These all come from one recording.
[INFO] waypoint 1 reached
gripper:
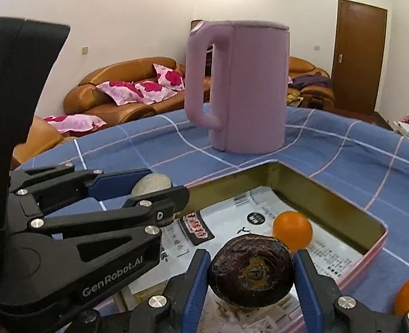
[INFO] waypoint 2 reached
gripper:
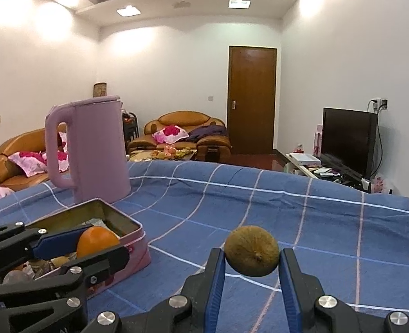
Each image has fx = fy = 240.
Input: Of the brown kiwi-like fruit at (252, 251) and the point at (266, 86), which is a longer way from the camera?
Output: the point at (266, 86)
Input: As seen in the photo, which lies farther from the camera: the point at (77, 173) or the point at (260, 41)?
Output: the point at (260, 41)
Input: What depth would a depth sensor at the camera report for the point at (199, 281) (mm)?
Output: 90 millimetres
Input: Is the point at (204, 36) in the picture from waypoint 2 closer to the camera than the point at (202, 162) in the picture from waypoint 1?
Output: no
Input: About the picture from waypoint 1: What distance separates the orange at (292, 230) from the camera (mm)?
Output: 187 millimetres
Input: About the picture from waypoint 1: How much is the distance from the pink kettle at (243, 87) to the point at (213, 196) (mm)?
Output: 187 millimetres
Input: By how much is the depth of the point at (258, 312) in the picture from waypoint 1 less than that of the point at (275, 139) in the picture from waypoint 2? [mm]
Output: 4276 millimetres
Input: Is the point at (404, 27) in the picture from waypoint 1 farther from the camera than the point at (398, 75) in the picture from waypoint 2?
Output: yes
